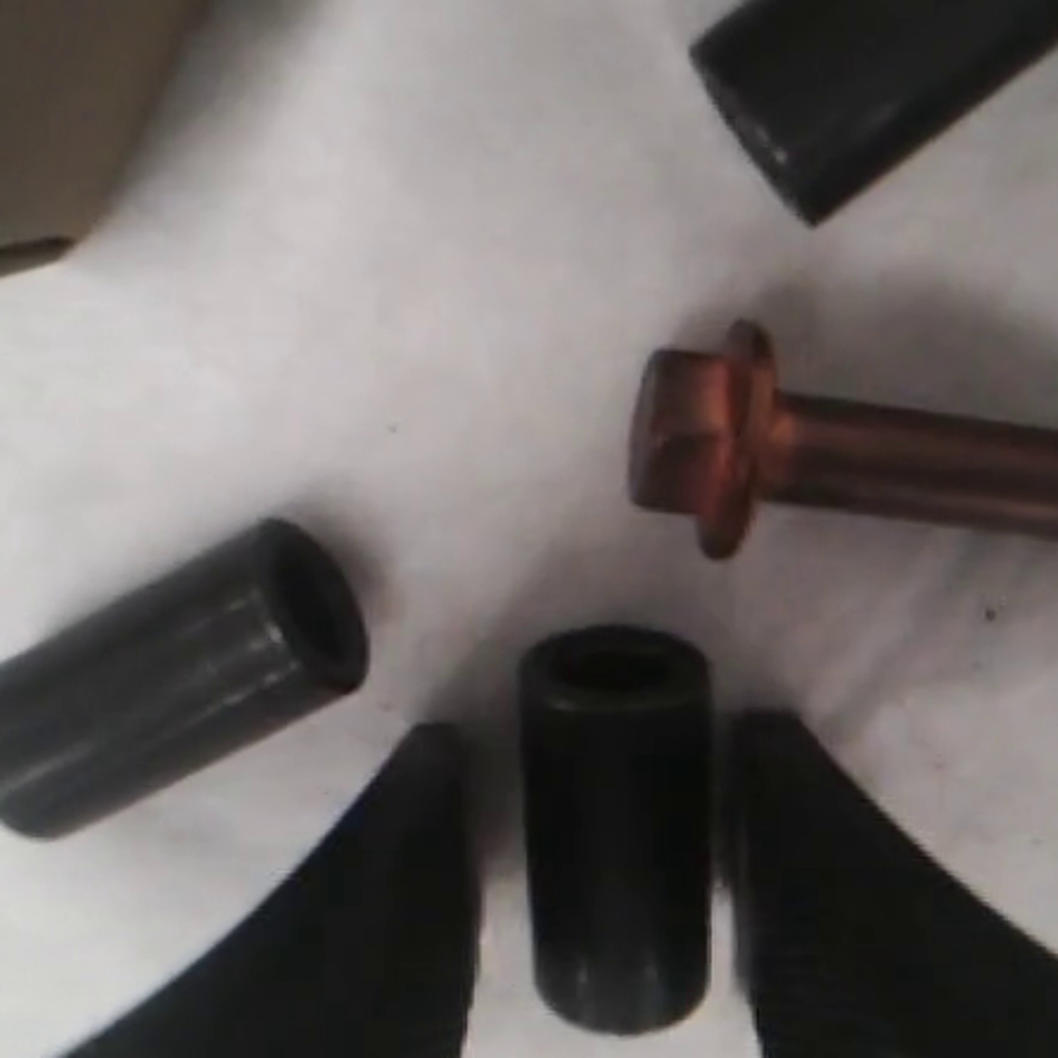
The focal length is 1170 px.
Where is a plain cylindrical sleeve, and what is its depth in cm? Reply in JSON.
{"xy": [615, 824], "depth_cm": 10.5}
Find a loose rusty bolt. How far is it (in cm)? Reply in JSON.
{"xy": [947, 466], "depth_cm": 10.1}
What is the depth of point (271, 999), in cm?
7.0
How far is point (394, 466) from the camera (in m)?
0.115
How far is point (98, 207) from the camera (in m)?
0.105
